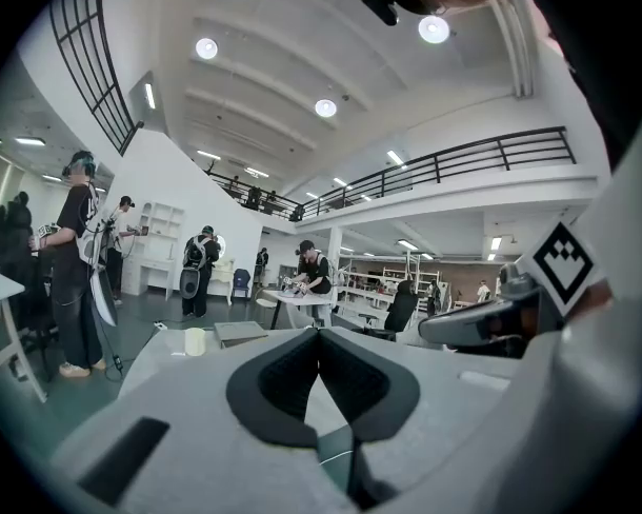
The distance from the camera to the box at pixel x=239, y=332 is 27.1 in.
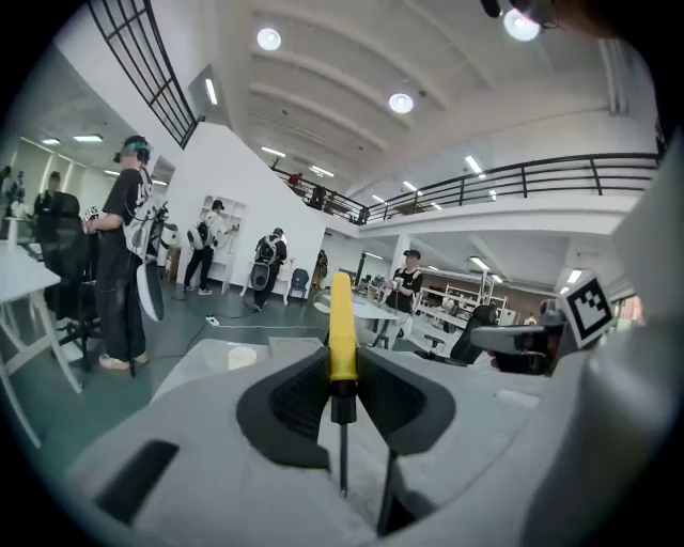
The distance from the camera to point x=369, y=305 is 86.2 in.
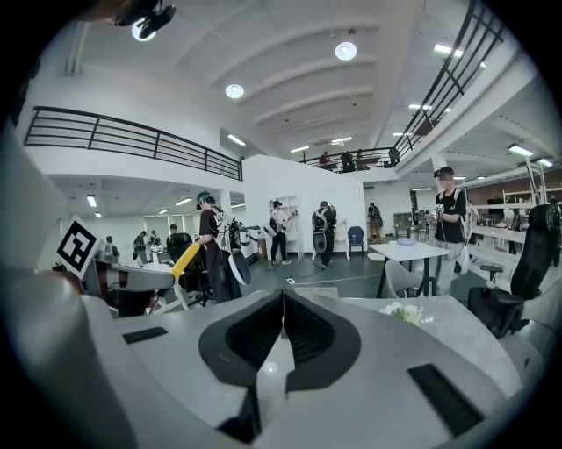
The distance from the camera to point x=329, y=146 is 297.2 in.
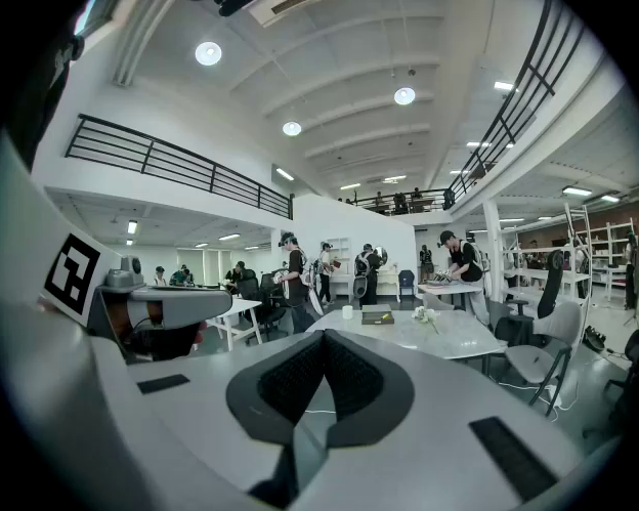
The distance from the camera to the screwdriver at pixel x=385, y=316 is 43.0 in.
